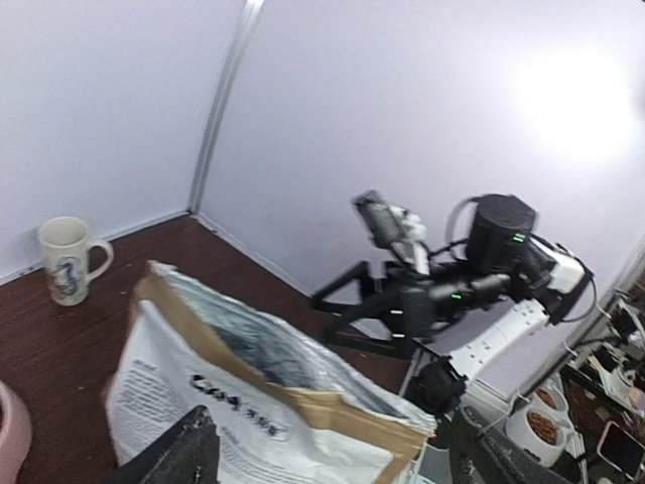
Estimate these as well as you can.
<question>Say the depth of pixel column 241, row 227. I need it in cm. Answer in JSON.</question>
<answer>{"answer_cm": 89}</answer>
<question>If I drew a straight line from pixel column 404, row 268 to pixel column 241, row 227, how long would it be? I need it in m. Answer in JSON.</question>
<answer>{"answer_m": 0.66}</answer>
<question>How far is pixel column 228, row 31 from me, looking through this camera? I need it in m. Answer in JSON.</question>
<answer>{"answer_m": 0.68}</answer>
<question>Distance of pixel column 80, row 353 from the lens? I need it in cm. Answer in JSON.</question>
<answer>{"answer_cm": 43}</answer>
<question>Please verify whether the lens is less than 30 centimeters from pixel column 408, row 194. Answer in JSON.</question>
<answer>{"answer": false}</answer>
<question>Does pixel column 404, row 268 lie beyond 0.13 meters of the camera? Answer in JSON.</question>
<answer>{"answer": true}</answer>
